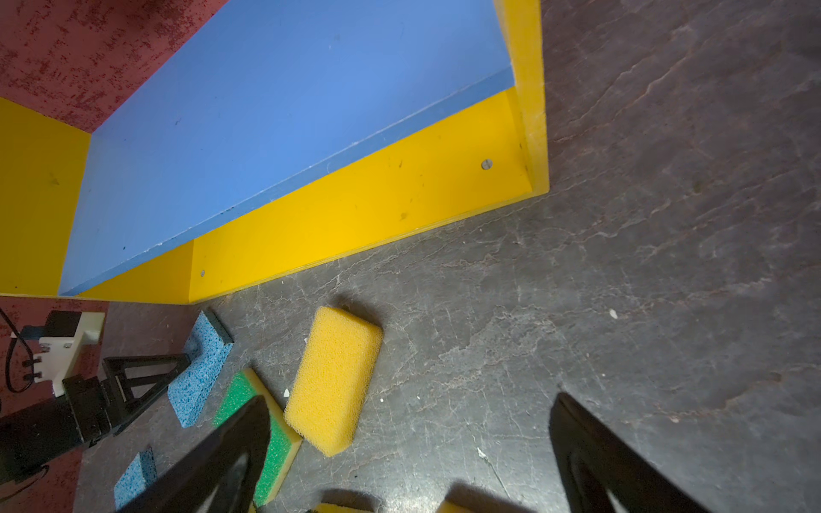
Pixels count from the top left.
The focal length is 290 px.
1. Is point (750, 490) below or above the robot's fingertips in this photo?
below
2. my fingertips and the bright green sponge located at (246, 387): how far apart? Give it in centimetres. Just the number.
31.1
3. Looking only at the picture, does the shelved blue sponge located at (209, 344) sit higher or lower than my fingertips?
higher
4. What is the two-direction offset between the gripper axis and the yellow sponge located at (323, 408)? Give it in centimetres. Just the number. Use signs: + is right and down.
[-7.8, 15.4]
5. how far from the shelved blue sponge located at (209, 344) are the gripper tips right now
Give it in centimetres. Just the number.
39.5
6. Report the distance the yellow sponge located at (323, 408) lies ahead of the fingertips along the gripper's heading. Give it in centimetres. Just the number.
11.6
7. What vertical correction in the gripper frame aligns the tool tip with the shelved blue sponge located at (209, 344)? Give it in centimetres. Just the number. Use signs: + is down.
18.8
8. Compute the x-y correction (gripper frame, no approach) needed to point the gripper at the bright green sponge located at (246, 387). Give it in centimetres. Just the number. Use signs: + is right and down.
[-18.3, 18.9]
